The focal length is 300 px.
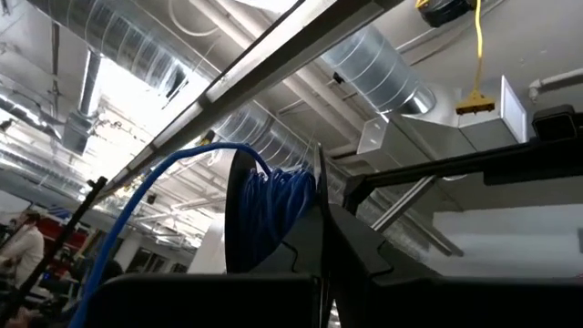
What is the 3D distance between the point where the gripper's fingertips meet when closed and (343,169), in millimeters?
3297

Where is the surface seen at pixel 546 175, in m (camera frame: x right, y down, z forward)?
(0.408, 0.014, 0.470)

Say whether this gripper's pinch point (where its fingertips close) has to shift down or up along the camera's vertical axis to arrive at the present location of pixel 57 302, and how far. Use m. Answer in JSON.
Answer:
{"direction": "down", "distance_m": 1.072}

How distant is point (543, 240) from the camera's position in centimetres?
263.5

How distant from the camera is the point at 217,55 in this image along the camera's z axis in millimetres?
2354

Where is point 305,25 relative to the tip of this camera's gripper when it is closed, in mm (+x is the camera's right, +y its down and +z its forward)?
(34, -532, 957)

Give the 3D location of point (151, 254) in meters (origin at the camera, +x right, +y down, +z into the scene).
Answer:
(-2.421, 1.508, 5.011)

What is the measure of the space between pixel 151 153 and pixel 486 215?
351.3 centimetres

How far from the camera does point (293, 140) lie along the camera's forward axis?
2.87 m

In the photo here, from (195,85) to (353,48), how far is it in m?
1.39

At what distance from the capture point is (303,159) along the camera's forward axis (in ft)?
9.57

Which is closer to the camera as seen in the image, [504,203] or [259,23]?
[259,23]

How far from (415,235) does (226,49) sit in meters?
2.88

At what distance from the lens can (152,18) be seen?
213.8 cm

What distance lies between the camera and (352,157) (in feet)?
10.23

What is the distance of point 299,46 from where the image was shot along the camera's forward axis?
45.32 inches

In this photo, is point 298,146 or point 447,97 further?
point 298,146

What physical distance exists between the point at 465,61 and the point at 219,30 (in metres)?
1.66

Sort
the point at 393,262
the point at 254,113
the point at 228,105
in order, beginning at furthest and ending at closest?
the point at 254,113
the point at 228,105
the point at 393,262

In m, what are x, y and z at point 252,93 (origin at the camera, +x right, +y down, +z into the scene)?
(-0.209, -0.377, 1.524)

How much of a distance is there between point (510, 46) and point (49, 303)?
11.989 feet

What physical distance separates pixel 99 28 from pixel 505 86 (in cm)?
256.1

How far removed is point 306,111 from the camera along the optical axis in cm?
273.9

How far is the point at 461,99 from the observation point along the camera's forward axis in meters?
1.76

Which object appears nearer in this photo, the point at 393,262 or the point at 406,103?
the point at 393,262

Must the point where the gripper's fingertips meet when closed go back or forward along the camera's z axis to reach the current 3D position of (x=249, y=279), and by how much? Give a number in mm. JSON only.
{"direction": "back", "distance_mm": 75}

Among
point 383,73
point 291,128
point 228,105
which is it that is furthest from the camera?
point 291,128
